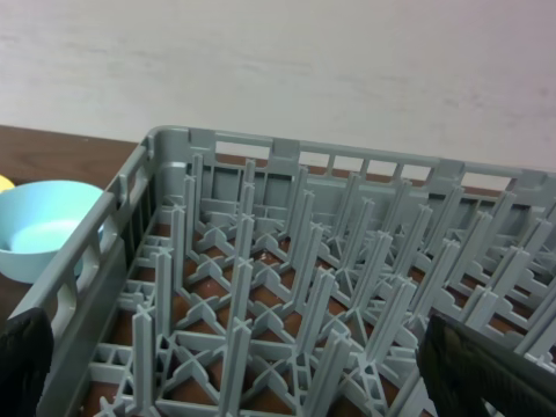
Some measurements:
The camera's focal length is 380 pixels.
In this image, is the light blue bowl at <23, 224> less than 20cm from the tips of the fingers? Reply YES or NO. NO
